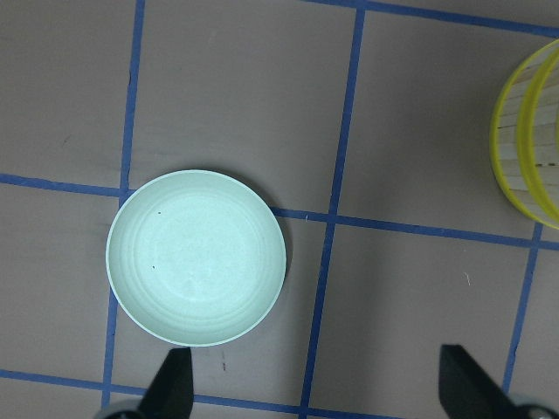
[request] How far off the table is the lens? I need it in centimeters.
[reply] About 47.0 cm.
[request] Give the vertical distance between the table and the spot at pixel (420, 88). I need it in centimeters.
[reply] About 0.0 cm.
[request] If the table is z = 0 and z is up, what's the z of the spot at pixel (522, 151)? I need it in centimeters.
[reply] About 5.7 cm.
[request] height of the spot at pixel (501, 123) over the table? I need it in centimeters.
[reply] About 1.6 cm.
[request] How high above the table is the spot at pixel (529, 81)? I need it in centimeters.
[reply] About 4.5 cm.
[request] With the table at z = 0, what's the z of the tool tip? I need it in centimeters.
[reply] About 31.6 cm.
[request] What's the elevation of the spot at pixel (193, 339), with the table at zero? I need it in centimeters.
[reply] About 1.6 cm.
